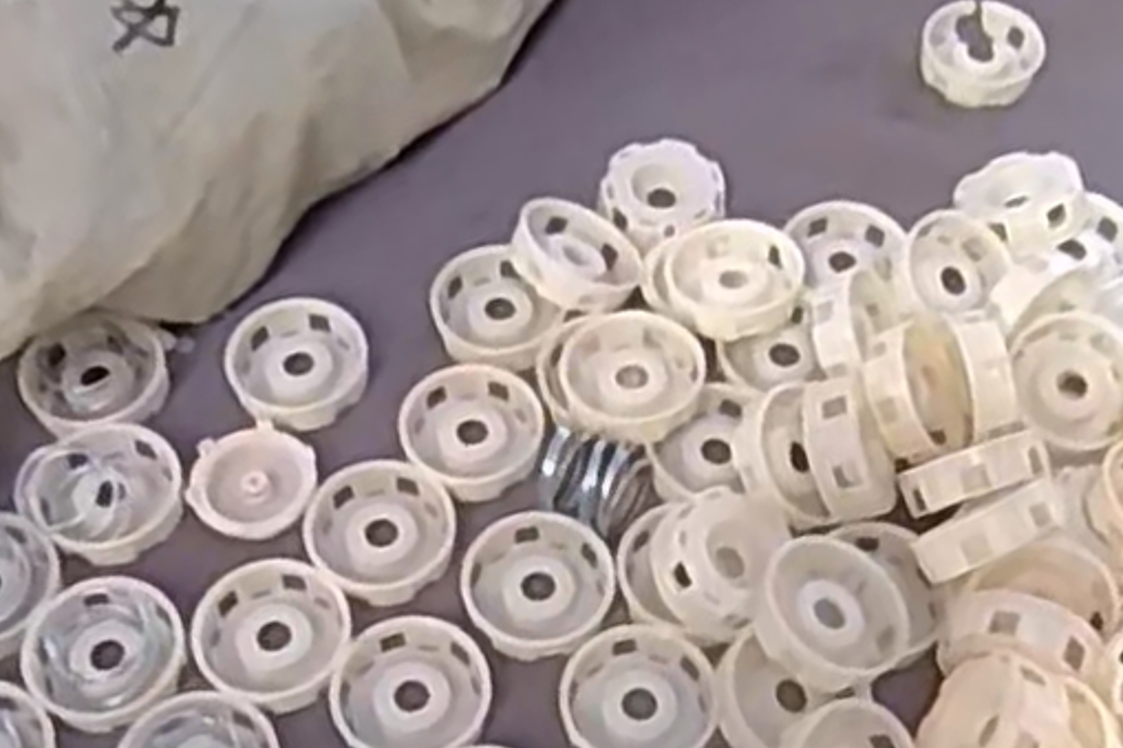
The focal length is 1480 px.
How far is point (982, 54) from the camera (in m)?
0.768
